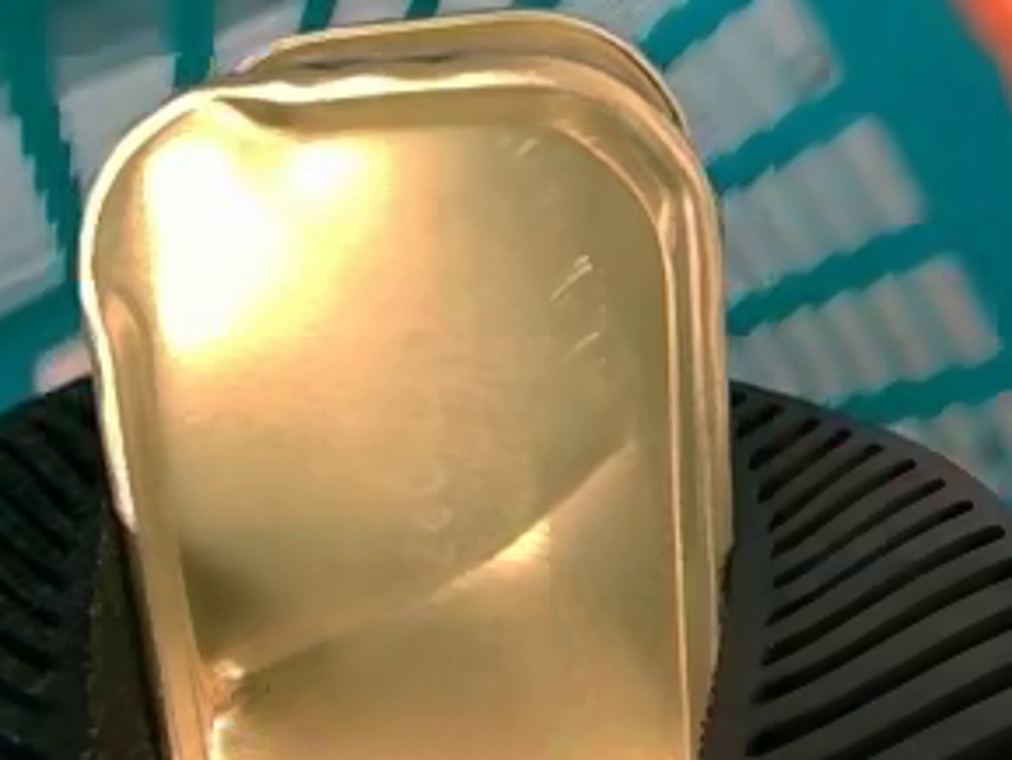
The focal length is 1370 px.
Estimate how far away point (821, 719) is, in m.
0.088
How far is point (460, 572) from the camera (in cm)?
10.8
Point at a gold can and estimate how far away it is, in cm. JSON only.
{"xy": [404, 285], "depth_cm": 10.3}
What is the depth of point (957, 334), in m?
0.303
